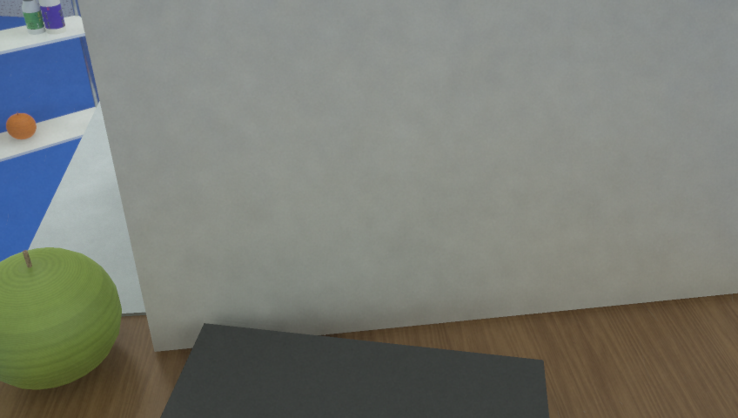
1. Check whether the distance from the camera to point (511, 335) is below 32 inches.
Yes
2. Figure out whether point (522, 161) or point (124, 249) is nearer the camera. Tell me briefly.
It looks like point (522, 161) is nearer.
3. Point (627, 301) or point (232, 397), which one's closer? Tell me briefly.
Point (232, 397) is closest.
4. Estimate the camera's range to point (74, 272). Report lengths in inches. Tell me briefly.
15.1 inches from the camera.
5. distance from camera to point (463, 210) in inches? Tell me briefly.
It's roughly 15.9 inches from the lens.
6. Straight-line distance, point (627, 301) to point (232, 397) in inches? Tell me briefly.
Looks like 10.6 inches.
7. Any idea how far point (74, 272) is from point (522, 161) in inches? Tell me briefly.
Roughly 10.1 inches.
